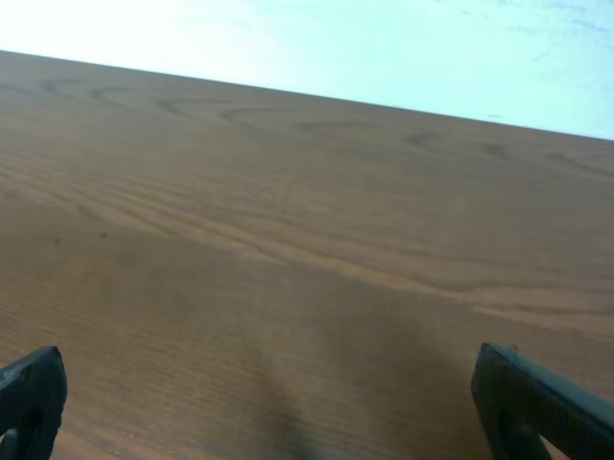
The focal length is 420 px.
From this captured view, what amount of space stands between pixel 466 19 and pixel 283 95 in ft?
0.809

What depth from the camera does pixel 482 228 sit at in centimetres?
39.6

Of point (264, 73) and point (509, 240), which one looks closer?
point (509, 240)

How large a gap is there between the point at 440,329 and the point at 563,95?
40.5 cm

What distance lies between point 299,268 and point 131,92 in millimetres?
411

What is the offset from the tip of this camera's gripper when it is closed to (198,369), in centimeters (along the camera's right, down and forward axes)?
(-5.9, 5.4, 16.1)

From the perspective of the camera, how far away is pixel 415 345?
0.945ft

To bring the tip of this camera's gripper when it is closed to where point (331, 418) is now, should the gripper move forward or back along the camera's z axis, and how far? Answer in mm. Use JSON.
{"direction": "forward", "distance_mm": 147}

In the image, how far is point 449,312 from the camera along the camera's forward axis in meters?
0.314

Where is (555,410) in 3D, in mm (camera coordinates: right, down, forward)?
(42, 30, 74)

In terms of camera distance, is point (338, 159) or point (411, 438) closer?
point (411, 438)

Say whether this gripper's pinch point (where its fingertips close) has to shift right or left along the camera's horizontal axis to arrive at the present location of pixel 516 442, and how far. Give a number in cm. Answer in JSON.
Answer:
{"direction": "right", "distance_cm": 5.1}

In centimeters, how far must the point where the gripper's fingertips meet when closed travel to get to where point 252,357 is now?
18.1

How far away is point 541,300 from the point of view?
332 millimetres

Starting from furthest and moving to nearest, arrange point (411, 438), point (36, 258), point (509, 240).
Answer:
point (509, 240) → point (36, 258) → point (411, 438)

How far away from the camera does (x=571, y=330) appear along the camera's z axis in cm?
31.3

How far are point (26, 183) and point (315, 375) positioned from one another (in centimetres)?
34.2

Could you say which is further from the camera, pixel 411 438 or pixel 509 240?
pixel 509 240

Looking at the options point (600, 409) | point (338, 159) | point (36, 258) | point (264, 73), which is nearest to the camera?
point (600, 409)

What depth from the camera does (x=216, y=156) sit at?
0.456 m

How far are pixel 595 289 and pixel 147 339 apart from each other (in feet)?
1.125

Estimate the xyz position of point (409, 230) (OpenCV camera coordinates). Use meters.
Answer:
(0.091, 0.000, 0.384)

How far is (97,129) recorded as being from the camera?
0.482m

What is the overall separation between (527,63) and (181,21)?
46.4cm

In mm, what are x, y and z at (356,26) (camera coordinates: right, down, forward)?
(62, -264, 542)

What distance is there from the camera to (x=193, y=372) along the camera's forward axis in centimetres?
25.4

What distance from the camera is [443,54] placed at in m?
0.542
